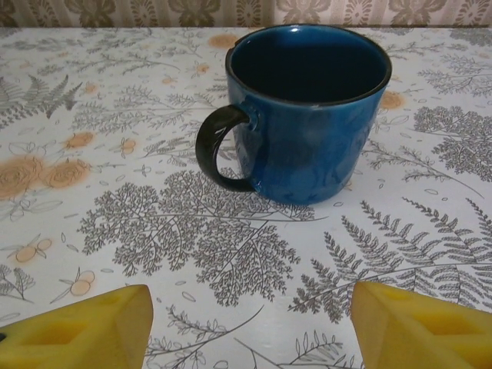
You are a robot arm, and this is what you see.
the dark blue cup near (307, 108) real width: 0.08 meters
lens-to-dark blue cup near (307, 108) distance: 0.14 meters
